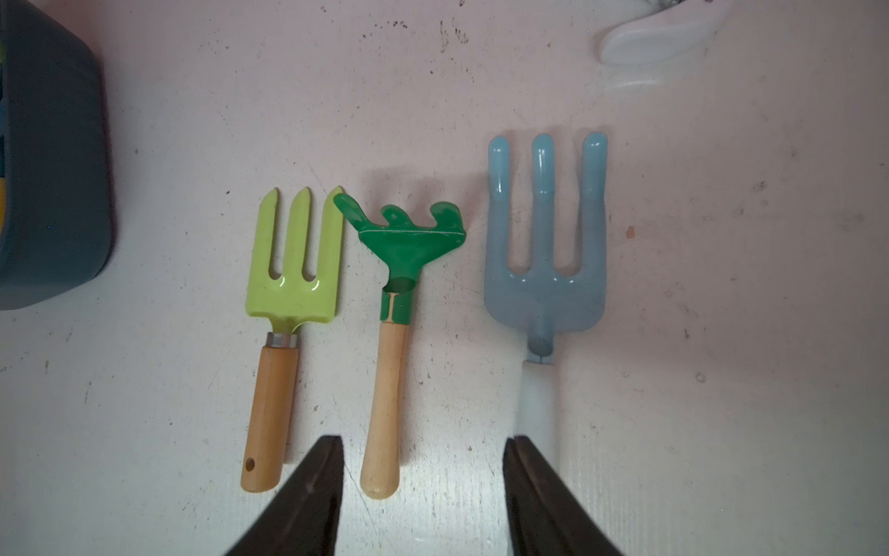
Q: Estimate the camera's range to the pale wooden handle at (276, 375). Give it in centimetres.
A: Around 19.6 centimetres.
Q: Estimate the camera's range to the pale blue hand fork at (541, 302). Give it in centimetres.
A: Around 17.2 centimetres.
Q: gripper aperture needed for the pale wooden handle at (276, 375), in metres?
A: Around 0.023 metres.
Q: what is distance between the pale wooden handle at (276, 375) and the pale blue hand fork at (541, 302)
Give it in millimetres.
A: Around 167 millimetres.
